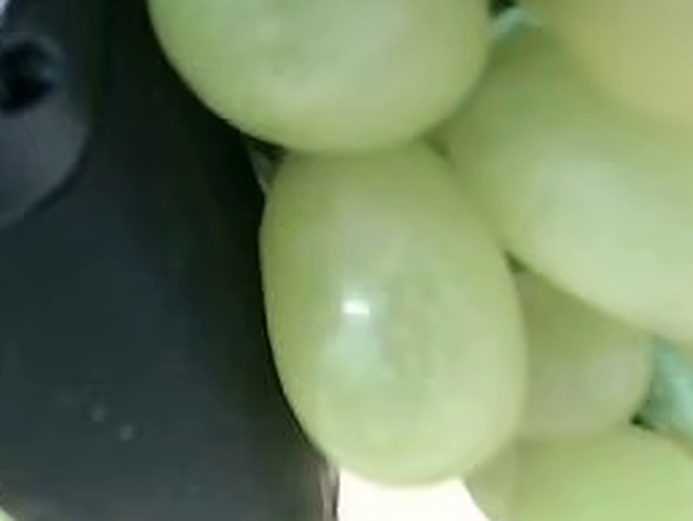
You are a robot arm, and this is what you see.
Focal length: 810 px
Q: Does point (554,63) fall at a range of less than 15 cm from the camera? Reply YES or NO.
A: YES
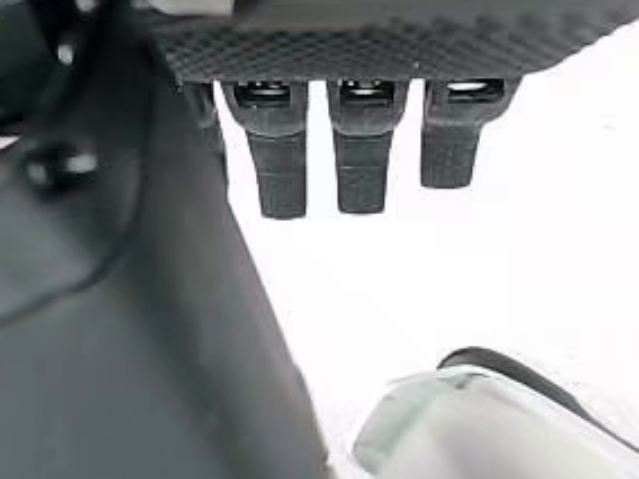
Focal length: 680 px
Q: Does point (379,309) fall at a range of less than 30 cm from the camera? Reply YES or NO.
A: NO
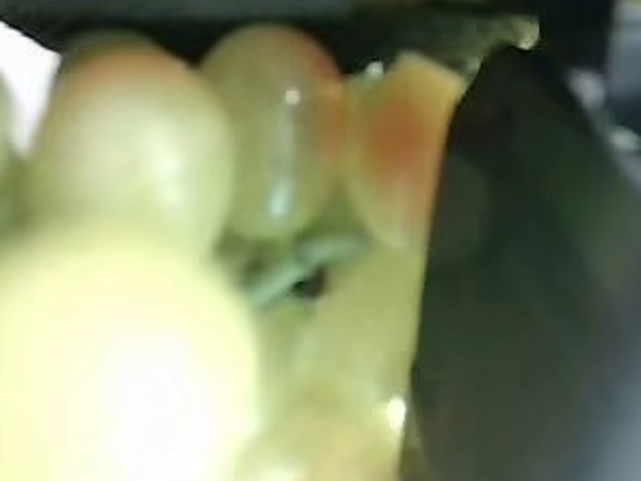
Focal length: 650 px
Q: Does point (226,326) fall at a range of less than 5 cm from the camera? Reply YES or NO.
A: NO
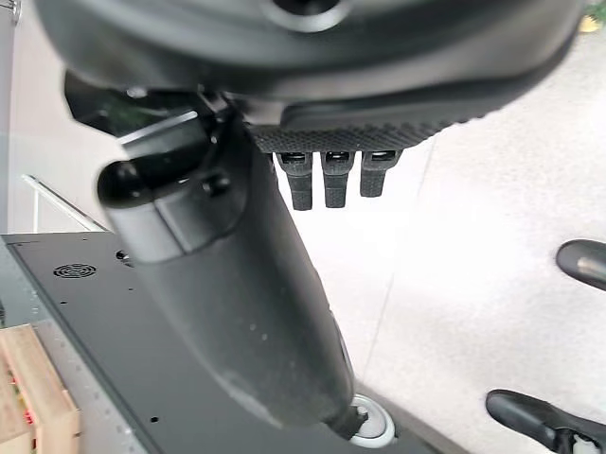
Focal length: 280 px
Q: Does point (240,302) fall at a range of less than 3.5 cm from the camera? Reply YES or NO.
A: NO
